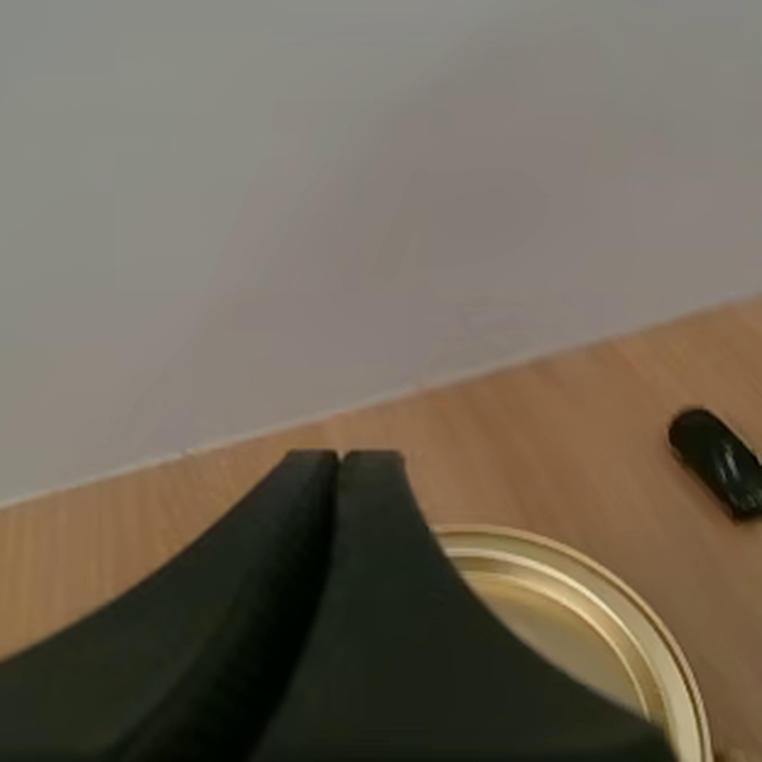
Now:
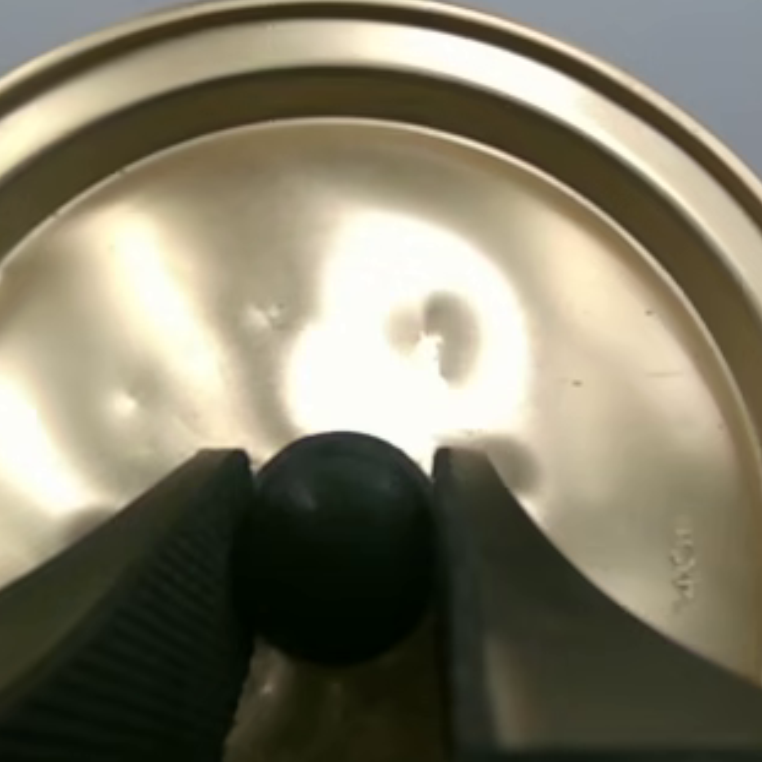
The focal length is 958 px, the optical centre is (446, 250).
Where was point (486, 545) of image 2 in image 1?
on the gripper
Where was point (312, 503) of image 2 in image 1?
moved
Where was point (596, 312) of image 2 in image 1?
out of view
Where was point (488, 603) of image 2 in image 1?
on the gripper
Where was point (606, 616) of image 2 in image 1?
on the gripper
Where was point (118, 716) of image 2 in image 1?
on the gripper
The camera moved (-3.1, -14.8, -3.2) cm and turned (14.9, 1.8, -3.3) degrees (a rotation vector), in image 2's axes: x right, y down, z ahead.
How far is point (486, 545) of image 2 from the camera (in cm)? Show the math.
In image 1: it moves with the camera, so can't triangulate
Depth ≈ 9.2 cm
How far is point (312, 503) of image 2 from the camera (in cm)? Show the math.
In image 1: it moved, so can't triangulate
Depth ≈ 11.6 cm
